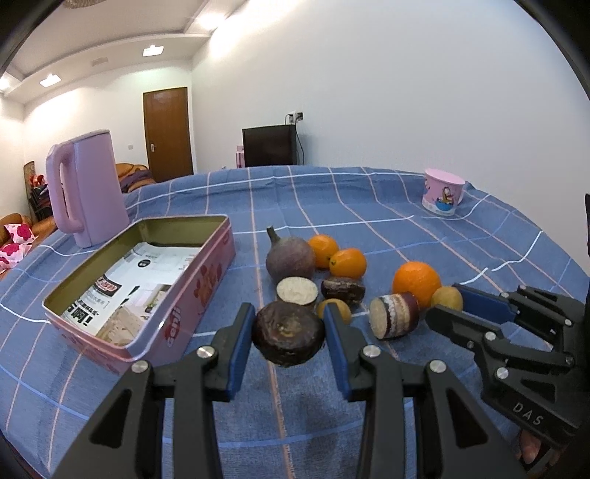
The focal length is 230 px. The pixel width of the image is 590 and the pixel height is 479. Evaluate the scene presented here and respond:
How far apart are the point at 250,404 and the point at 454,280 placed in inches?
9.57

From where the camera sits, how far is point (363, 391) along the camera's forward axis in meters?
0.07

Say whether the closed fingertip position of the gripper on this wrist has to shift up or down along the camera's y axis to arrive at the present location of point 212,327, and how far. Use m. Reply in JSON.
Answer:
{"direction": "down", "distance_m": 0.028}

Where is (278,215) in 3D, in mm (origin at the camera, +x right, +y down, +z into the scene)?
(-17, -62, 384)

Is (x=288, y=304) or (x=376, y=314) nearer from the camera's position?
(x=288, y=304)

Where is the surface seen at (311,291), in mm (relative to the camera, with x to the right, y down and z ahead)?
(18, 30, 172)

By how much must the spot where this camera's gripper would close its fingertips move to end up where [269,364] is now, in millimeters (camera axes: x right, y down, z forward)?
(-13, 43, 12)

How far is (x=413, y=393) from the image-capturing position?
6.3 centimetres

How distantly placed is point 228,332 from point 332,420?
0.272 feet

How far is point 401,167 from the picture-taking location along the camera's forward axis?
1099 millimetres

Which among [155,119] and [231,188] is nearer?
[231,188]

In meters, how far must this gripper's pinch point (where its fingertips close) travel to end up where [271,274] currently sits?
0.08

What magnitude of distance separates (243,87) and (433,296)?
2.72m

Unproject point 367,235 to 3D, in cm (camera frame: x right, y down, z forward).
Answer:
(11.3, -2.3, 31.2)

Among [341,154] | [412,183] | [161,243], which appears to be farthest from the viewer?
[341,154]

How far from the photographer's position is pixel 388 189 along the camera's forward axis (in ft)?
1.54

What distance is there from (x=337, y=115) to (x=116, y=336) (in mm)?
1605

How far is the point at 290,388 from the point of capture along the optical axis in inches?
4.93

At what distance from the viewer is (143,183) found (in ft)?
8.86

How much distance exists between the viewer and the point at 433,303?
0.420 ft

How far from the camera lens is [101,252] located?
200 millimetres

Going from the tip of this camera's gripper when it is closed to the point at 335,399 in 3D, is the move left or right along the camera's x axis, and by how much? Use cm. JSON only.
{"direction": "right", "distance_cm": 2.9}

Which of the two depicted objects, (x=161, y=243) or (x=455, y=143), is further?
(x=455, y=143)

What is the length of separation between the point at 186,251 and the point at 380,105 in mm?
1315

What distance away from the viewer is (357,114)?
1.18 metres

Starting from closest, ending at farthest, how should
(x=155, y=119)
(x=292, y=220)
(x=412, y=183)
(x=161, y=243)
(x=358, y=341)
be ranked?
1. (x=358, y=341)
2. (x=161, y=243)
3. (x=292, y=220)
4. (x=412, y=183)
5. (x=155, y=119)

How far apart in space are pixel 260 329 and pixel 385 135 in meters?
1.35
